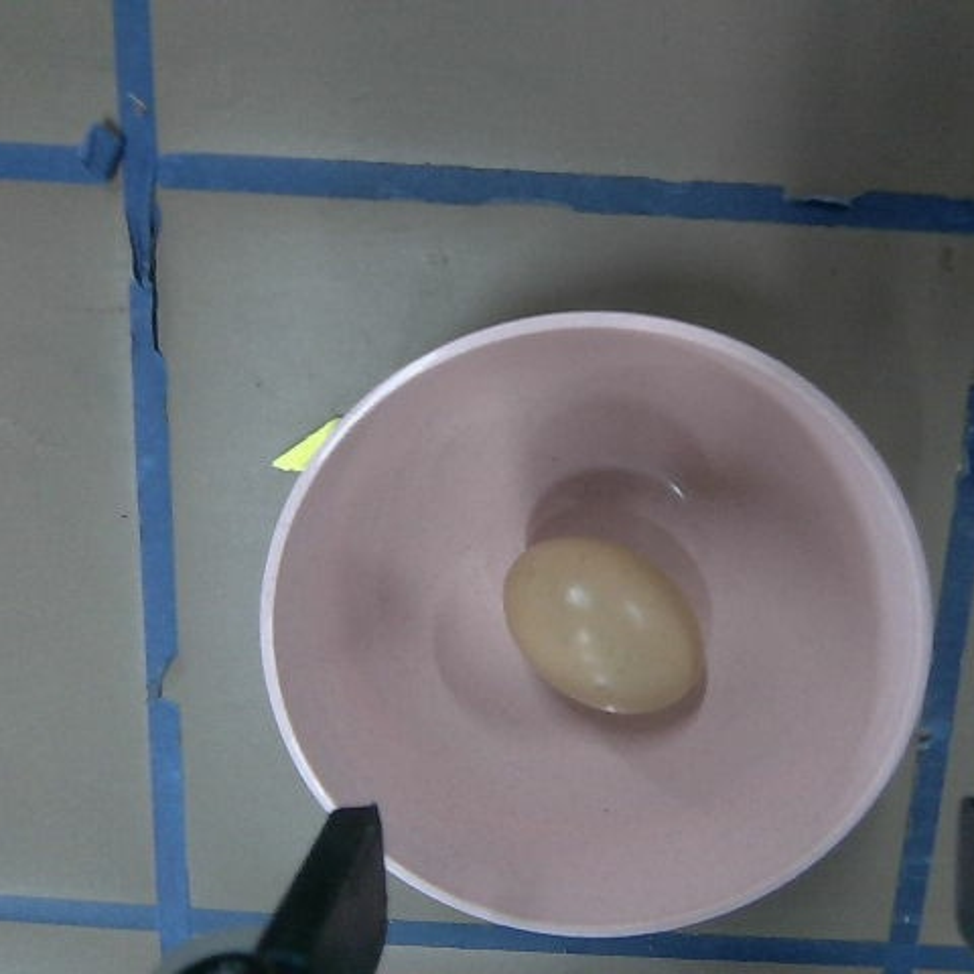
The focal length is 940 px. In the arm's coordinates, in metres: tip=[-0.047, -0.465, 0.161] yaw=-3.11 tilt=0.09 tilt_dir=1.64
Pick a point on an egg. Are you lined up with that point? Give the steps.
Egg: pixel (599, 619)
Spot straight below the gripper: (638, 647)
Error right in the image ≈ -0.010 m
Error up in the image ≈ 0.007 m
Image right, in the arm's axes = (cos(yaw), sin(yaw)) = (cos(-3.11), sin(-3.11)) = (-1.000, -0.032)
Image up, in the arm's axes = (-sin(yaw), cos(yaw)) = (0.032, -1.000)
Move = error right × image right + error up × image up = -0.010 × (-1.000, -0.032) + 0.007 × (0.032, -1.000) = (0.010, -0.007) m
Target = tip + move = (-0.047, -0.465) + (0.010, -0.007) = (-0.037, -0.472) m
Distance to move = √(0.010² + (-0.007)²) = 0.012 m
Lined up (within 0.02 m)? 0.012 < 0.02, so yes
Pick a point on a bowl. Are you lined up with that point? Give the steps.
Bowl: pixel (540, 812)
Spot straight below the gripper: (638, 647)
Error right in the image ≈ -0.027 m
Error up in the image ≈ -0.047 m
Image right, in the arm's axes = (cos(yaw), sin(yaw)) = (cos(-3.11), sin(-3.11)) = (-1.000, -0.032)
Image up, in the arm's axes = (-sin(yaw), cos(yaw)) = (0.032, -1.000)
Move = error right × image right + error up × image up = -0.027 × (-1.000, -0.032) + (-0.047) × (0.032, -1.000) = (0.025, 0.048) m
Target = tip + move = (-0.047, -0.465) + (0.025, 0.048) = (-0.022, -0.417) m
Distance to move = √(0.025² + 0.048²) = 0.054 m
Lined up (within 0.02 m)? 0.054 ≥ 0.02, so no
